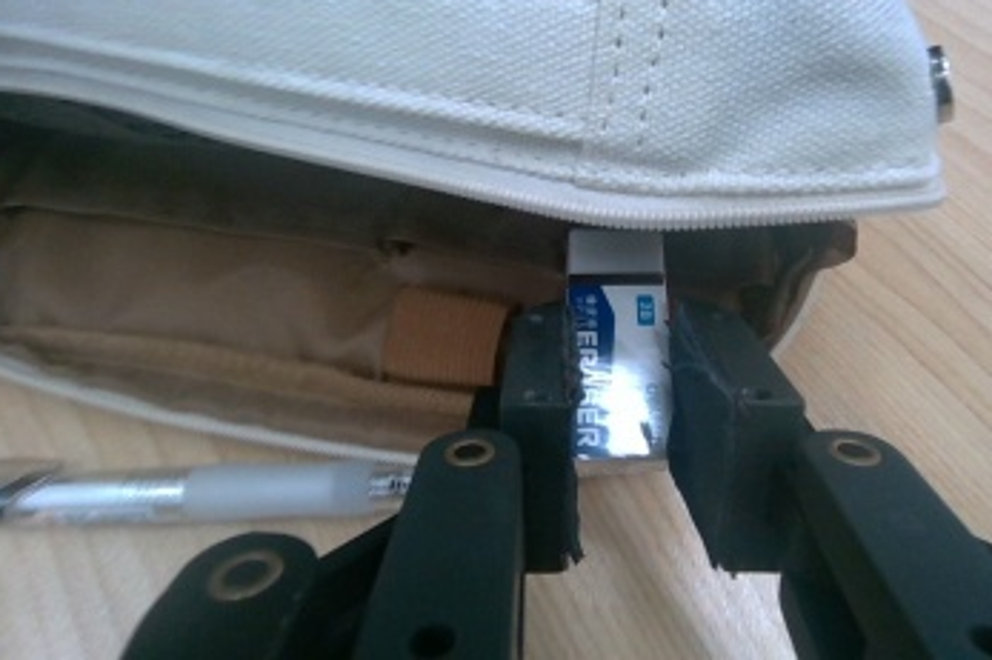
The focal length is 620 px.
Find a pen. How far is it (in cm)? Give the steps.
Location: (15, 492)
Opposite edges: (187, 470), (187, 521)
Span in the image = 521 - 470 = 51 px
Physical span: about 1.1 cm
Depth = focal length * physical span / span in the image = 620 * 1.1 / 51 = 13.4 cm
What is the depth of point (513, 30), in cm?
7.7
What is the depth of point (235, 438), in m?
0.141
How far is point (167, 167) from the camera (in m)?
0.159
